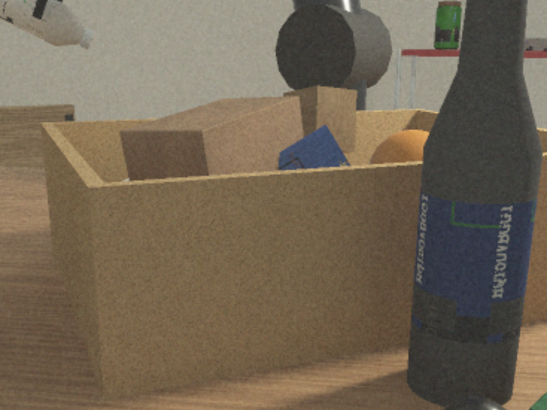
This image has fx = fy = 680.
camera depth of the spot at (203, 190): 14.6 in.
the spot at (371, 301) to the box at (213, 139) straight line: 5.6 in.
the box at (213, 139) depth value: 16.7 in.
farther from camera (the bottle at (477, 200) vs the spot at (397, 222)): The spot at (397, 222).
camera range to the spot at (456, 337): 14.1 in.
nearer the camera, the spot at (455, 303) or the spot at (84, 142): The spot at (455, 303).
